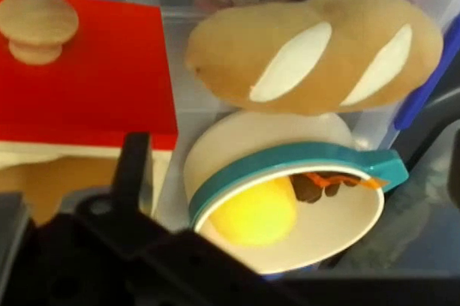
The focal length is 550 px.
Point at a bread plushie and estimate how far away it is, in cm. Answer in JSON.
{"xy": [328, 54], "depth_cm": 25.9}
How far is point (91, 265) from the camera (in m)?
0.113
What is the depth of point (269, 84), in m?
0.261
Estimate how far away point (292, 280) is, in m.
0.088
